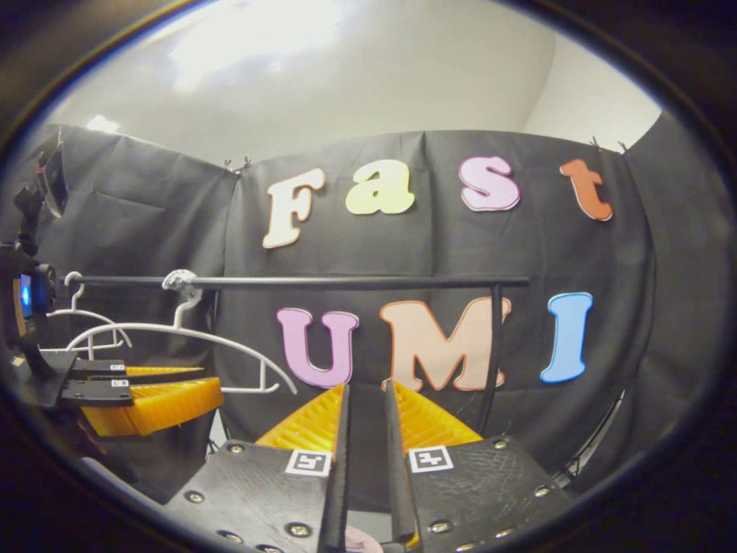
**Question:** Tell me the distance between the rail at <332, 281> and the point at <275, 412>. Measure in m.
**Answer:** Close to 0.768 m.

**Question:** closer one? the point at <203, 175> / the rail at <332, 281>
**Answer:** The rail at <332, 281>, by the look of it.

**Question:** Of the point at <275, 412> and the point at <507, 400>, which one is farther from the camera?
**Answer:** I'd go with the point at <275, 412>.

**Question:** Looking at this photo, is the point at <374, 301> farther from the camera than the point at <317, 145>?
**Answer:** no

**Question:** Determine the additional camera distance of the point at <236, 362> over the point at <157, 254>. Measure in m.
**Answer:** by 0.170 m

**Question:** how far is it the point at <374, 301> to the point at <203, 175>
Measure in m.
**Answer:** Around 1.024 m.

